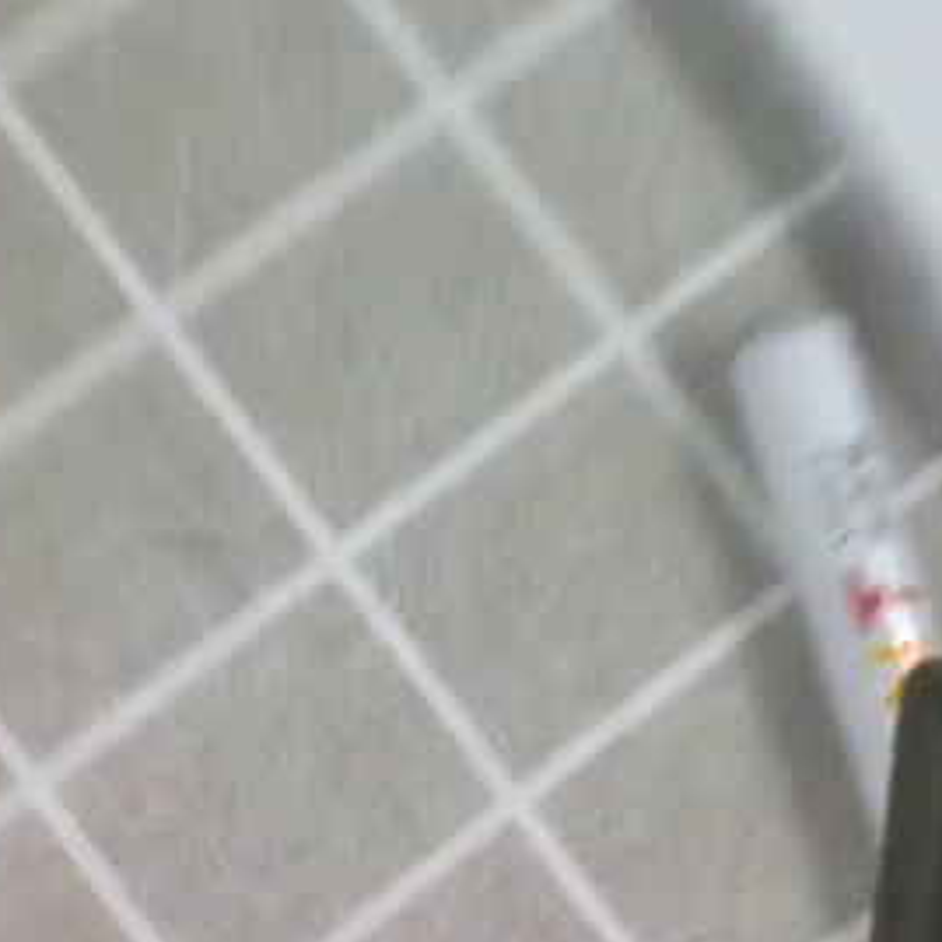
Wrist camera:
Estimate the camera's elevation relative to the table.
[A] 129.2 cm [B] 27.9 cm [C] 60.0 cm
B

